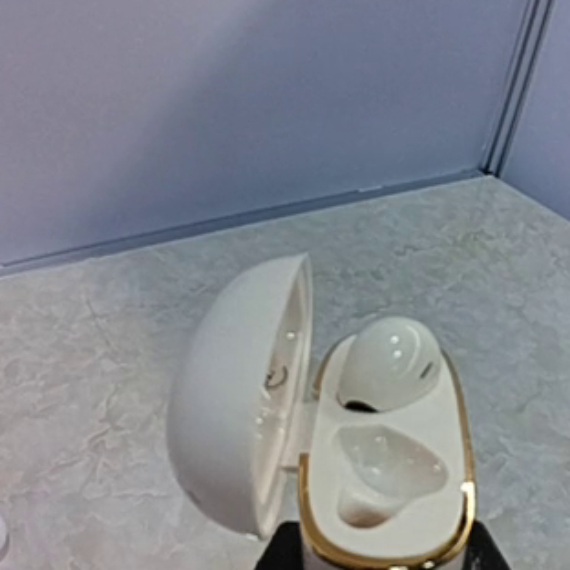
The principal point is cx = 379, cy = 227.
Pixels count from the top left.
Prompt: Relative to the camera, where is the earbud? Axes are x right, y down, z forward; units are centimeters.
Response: [0.2, 1.8, 8.9]

